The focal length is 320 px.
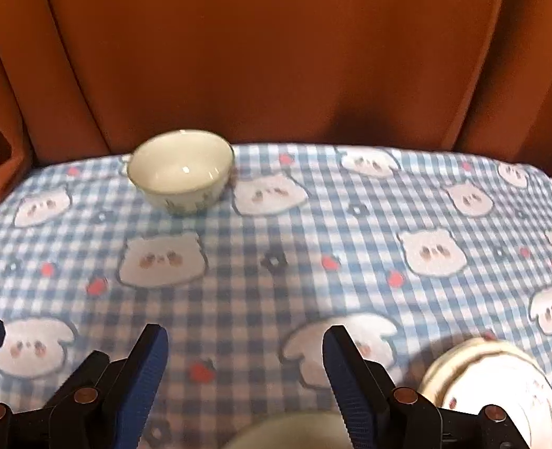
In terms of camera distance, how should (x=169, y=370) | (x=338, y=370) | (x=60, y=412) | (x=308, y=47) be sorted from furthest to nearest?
1. (x=308, y=47)
2. (x=169, y=370)
3. (x=338, y=370)
4. (x=60, y=412)

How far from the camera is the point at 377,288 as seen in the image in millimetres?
342

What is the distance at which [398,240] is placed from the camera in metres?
0.395

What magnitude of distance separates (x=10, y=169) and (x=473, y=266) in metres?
0.692

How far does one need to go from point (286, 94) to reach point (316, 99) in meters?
0.046

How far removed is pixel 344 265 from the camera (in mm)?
361

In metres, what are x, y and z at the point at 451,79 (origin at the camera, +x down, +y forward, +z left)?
(-0.230, 0.417, -0.279)

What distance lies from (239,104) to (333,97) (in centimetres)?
13.9

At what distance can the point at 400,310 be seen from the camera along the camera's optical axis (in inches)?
12.78

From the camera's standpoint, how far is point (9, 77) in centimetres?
29.5

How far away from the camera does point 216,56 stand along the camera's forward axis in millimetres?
382

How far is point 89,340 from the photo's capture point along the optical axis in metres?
0.270

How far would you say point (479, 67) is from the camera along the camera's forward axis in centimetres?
39.4

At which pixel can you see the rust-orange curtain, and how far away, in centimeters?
[246,20], 34.7 centimeters

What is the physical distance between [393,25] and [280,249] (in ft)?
1.109

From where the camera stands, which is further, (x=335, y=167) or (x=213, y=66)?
(x=335, y=167)

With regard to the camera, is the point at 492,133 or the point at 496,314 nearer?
the point at 496,314

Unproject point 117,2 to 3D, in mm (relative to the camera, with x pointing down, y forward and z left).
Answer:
(-276, 291, 182)

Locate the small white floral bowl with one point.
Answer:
(181, 176)
